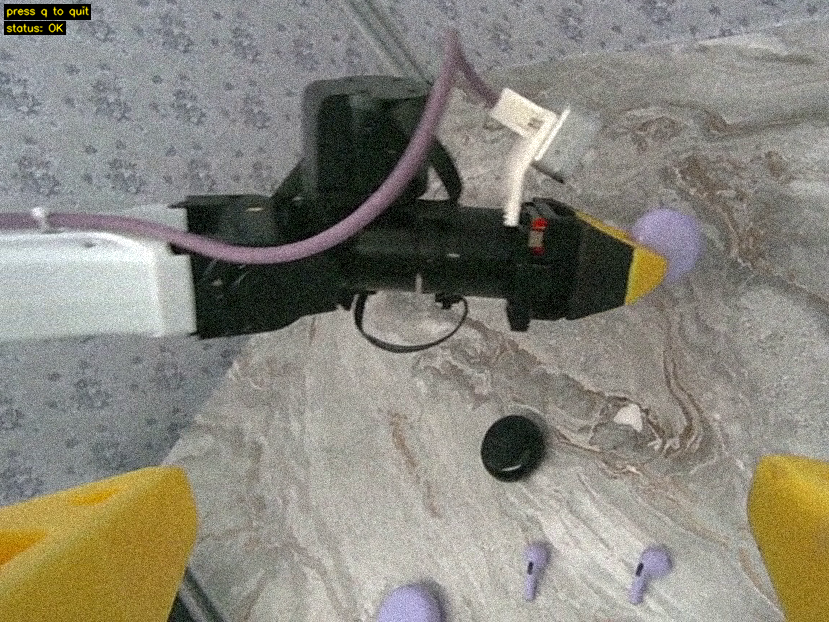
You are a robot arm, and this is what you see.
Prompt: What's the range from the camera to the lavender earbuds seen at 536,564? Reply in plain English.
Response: 0.361 metres or so.

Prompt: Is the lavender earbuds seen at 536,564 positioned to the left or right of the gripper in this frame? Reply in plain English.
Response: Confirmed: right.

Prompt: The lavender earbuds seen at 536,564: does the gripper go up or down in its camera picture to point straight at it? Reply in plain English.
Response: Go down to aim at the lavender earbuds seen at 536,564.

